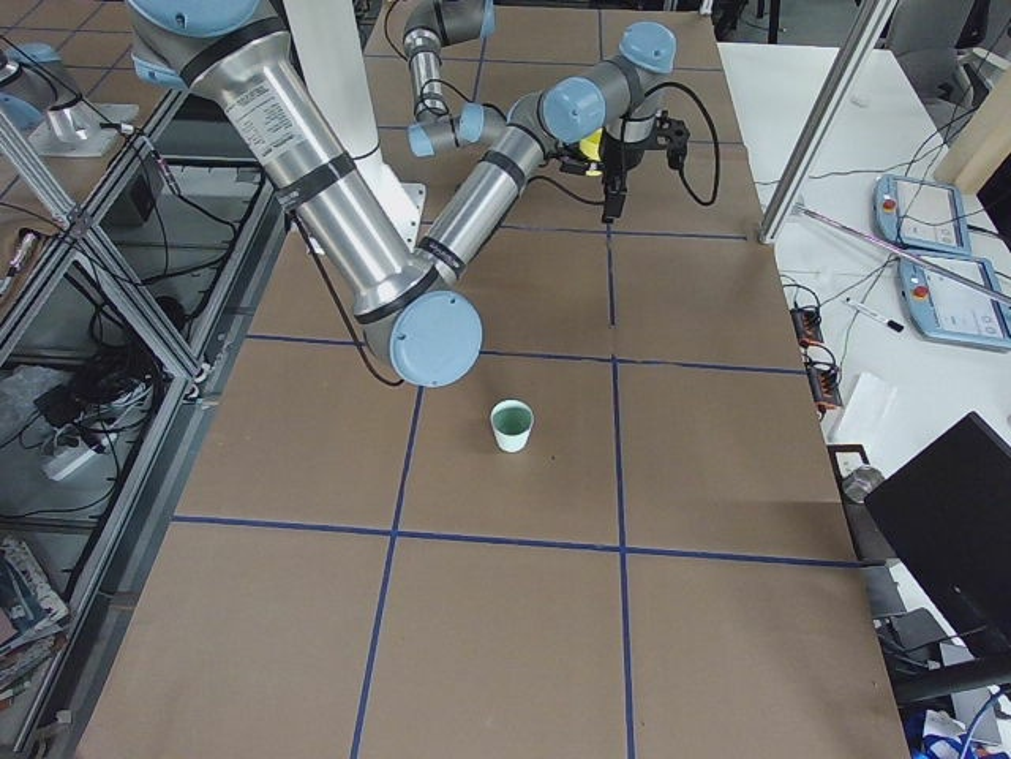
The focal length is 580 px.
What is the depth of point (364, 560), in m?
0.998
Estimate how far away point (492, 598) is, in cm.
96.0
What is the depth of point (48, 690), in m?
1.538
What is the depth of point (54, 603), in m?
1.571
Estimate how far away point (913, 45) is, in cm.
237.6
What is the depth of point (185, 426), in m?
2.113
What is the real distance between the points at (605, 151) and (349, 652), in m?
0.889
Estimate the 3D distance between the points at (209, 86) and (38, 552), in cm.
175.4
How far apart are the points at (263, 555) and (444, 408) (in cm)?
41.6
